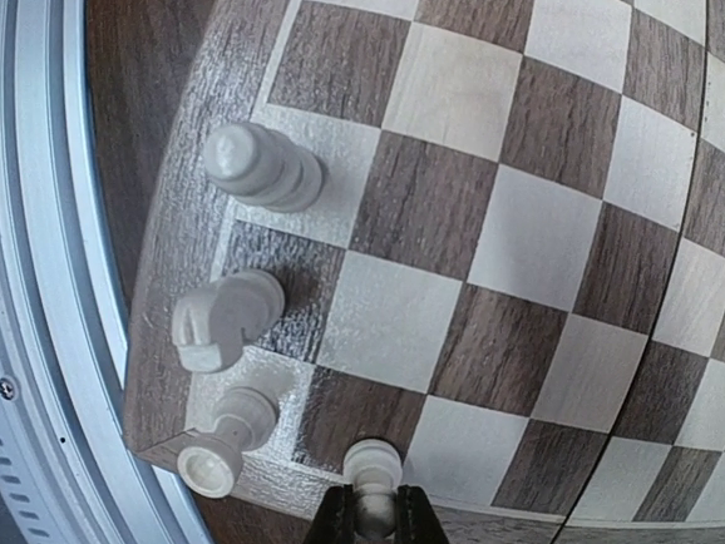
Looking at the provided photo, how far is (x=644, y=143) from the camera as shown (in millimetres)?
95

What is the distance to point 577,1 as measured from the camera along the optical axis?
91 millimetres

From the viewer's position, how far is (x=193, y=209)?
4.08 inches

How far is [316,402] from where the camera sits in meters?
0.107

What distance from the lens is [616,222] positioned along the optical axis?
98 millimetres

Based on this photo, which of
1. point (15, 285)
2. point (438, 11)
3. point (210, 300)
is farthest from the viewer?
point (15, 285)

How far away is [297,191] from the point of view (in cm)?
9.0

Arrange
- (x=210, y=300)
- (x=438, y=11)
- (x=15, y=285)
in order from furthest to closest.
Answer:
(x=15, y=285)
(x=438, y=11)
(x=210, y=300)

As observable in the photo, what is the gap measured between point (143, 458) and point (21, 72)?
6.29 inches

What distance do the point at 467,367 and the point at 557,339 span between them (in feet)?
0.083

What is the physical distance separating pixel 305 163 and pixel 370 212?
0.020 m

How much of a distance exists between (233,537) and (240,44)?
0.173 meters

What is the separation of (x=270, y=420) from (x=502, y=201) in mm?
81

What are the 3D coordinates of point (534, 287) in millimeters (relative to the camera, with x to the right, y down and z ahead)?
(43, 4, 101)

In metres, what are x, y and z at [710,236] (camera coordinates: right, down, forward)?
(0.102, -0.011, 0.096)

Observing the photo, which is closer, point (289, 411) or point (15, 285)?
point (289, 411)

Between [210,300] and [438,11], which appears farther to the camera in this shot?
[438,11]

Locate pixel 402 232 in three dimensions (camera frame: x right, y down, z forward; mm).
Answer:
(9, -9, 101)

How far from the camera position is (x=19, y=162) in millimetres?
128

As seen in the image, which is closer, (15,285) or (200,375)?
(200,375)

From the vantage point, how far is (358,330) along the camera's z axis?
10.4cm

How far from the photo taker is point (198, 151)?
0.102m

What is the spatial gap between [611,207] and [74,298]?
17.7 centimetres
